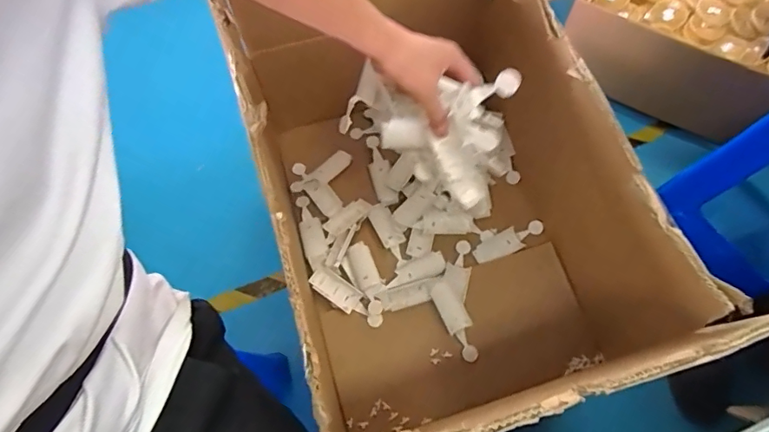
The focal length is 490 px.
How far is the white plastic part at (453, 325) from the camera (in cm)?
78.3
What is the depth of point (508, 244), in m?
0.843
